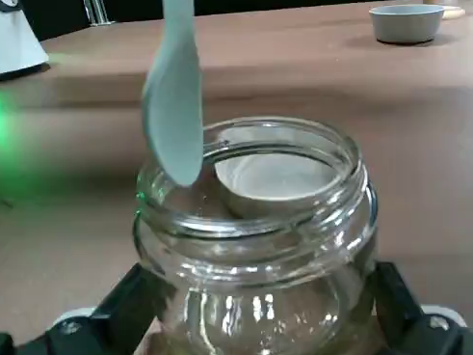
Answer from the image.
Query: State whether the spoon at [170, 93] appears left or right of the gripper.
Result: The spoon at [170, 93]? left.
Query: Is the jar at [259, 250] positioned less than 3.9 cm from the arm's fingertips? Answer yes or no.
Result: No.
